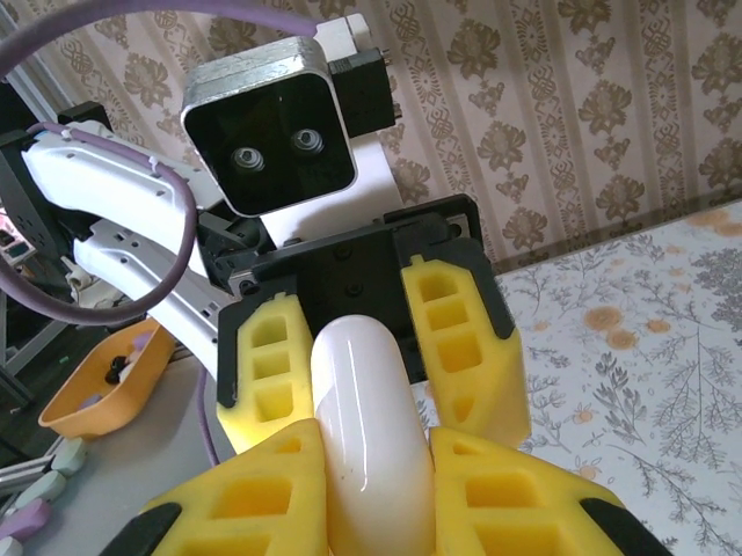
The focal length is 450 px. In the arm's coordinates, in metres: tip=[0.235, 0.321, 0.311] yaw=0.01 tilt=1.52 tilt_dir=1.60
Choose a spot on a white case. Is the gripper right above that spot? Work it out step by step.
White case: at (361, 417)
Where the gripper would land: (380, 450)
Offset right in the picture ≈ 0.003 m
Offset up in the picture ≈ -0.006 m (measured parallel to the ground, though from here the point appears above the landing spot)
Picture right, in the arm's axes = (cos(yaw), sin(yaw)) = (cos(0.01), sin(0.01)) = (1.000, 0.010)
Picture up, in the arm's axes = (-sin(yaw), cos(yaw)) = (-0.010, 1.000)
Move = offset right * picture right + offset up * picture up = 0.003 * (1.000, 0.010) + (-0.006) * (-0.010, 1.000) = (0.003, -0.006) m
Goal = tip + move = (0.235, 0.321) + (0.003, -0.006) = (0.238, 0.315) m
Distance to move = sqrt(0.003^2 + (-0.006)^2) = 0.007 m
Lined up (within 0.02 m)? 0.007 < 0.02, so yes
